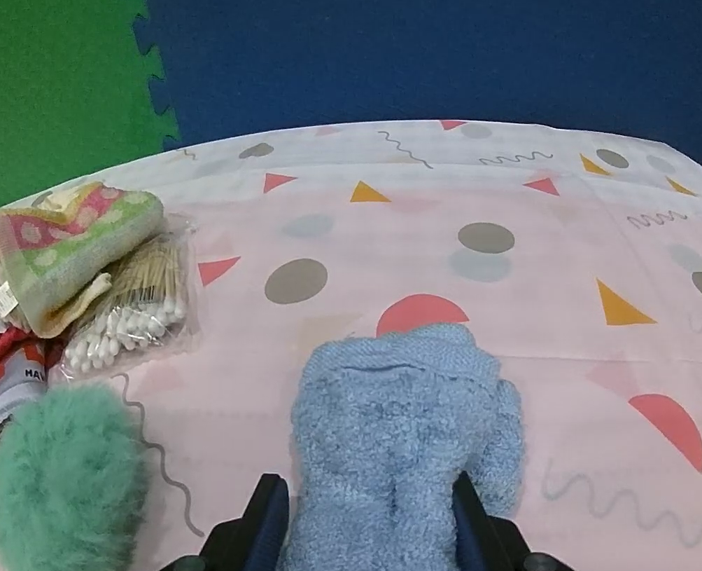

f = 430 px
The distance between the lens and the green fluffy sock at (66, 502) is 9 cm.
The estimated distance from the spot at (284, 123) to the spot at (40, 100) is 31 cm.
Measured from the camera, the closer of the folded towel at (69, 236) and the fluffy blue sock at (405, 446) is the fluffy blue sock.
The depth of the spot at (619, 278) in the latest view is 19 cm.
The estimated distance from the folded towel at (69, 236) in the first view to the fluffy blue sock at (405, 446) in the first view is 21 cm.
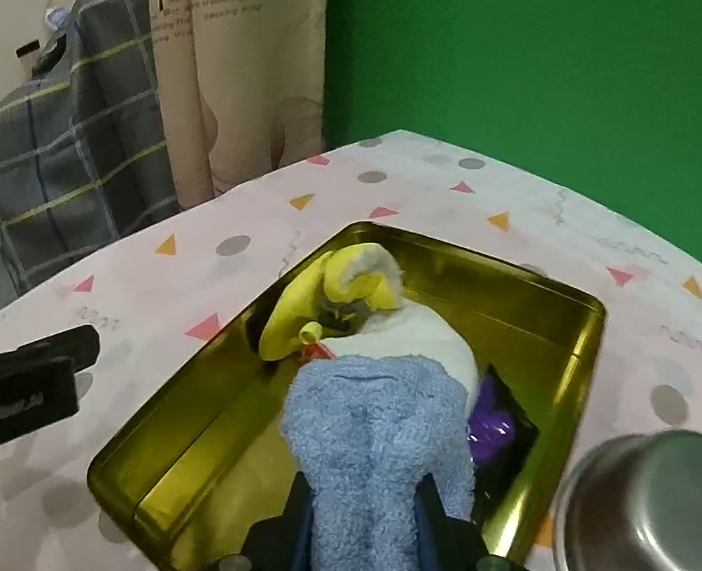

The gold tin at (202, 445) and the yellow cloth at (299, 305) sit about 9 cm from each other.
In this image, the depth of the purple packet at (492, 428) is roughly 18 cm.
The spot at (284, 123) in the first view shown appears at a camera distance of 41 cm.
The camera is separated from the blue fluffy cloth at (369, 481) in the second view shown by 11 cm.
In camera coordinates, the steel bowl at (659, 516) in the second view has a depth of 12 cm.
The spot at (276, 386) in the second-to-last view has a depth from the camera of 16 cm.
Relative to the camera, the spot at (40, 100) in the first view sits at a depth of 38 cm.
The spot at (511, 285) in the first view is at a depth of 19 cm.
